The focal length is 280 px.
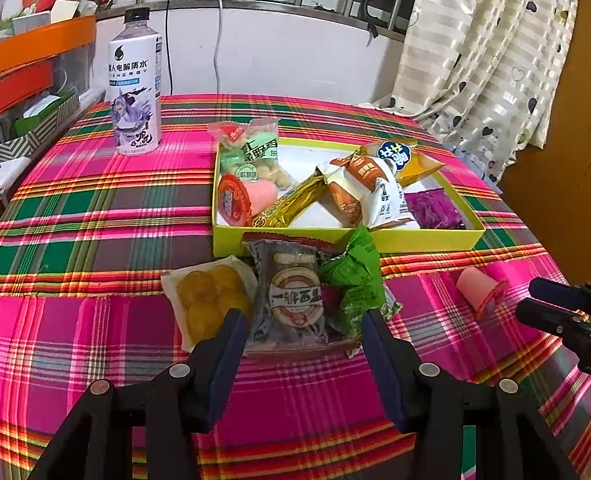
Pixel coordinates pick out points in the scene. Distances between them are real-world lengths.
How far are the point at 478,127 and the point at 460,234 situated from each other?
829 millimetres

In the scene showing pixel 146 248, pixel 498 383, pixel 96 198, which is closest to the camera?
pixel 498 383

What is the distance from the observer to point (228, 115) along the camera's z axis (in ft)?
1.414

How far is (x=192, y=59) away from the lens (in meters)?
0.595

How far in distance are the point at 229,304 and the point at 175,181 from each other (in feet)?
0.564

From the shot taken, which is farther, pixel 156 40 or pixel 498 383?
pixel 156 40

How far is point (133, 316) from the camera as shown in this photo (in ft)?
0.542

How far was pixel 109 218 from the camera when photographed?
0.224 meters

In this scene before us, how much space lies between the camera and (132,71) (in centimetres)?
22.6

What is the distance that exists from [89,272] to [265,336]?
0.497ft

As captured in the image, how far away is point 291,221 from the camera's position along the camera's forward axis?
0.786 feet

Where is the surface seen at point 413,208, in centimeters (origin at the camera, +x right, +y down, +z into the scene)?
(13.3, -3.6, 29.7)

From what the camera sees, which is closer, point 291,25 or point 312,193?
point 312,193

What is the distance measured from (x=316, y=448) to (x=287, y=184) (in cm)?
22.6

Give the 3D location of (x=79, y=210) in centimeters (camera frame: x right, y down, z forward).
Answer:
(-21.8, -3.0, 22.2)

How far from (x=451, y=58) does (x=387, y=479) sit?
2.669 ft

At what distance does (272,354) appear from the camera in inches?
6.03

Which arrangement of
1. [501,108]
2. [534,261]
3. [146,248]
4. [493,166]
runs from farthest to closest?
[493,166]
[501,108]
[534,261]
[146,248]

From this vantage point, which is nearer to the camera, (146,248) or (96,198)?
(146,248)

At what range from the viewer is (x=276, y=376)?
0.158m

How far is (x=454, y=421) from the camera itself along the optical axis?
1.99 inches

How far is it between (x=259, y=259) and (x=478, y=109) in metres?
1.006

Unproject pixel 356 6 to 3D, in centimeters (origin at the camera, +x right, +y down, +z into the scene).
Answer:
(17.4, -69.0, 60.3)
